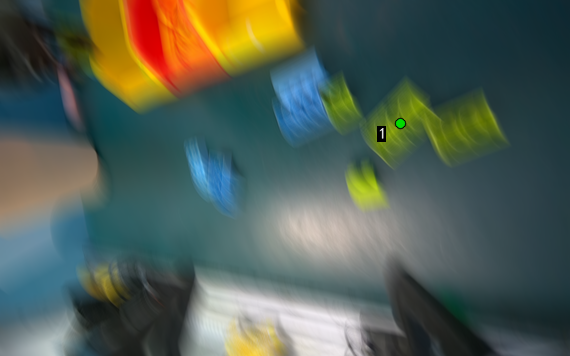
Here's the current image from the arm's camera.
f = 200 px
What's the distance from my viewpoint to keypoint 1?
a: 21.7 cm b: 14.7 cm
a

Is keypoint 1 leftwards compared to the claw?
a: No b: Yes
a

